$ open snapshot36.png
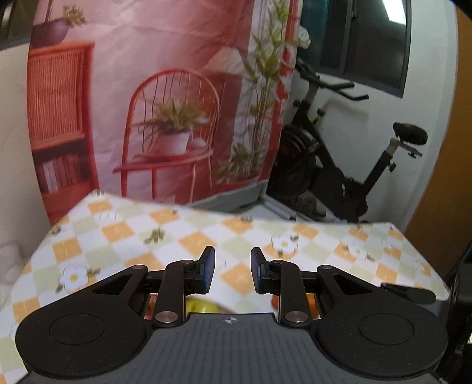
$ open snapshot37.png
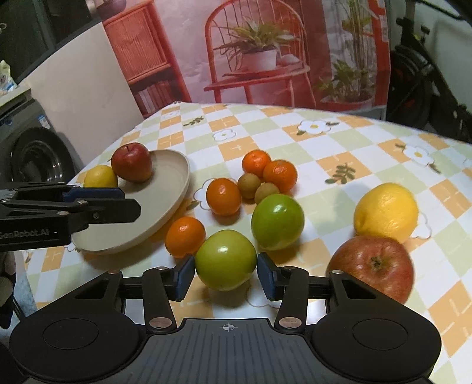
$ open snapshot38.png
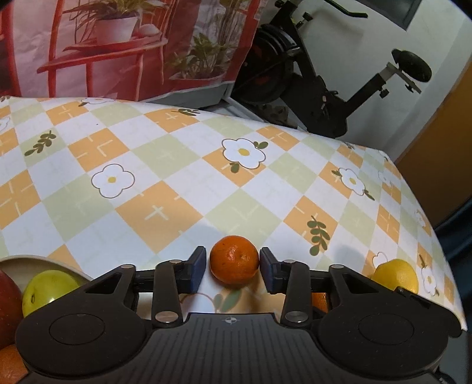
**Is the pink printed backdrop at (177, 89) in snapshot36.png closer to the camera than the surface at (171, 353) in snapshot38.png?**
No

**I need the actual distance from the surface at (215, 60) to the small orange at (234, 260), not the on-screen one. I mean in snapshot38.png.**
0.993 m

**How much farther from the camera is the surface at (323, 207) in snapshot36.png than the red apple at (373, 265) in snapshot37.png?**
1.306 m

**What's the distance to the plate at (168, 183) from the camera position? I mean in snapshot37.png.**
0.301 m

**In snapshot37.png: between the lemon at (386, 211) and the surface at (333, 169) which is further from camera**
The surface at (333, 169)

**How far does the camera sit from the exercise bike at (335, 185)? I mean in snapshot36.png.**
1.159 m

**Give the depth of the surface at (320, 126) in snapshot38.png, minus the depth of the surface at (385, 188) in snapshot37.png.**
0.902 m

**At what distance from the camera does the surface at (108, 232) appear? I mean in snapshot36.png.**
0.377 m

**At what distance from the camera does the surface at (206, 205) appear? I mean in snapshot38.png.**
0.204 m

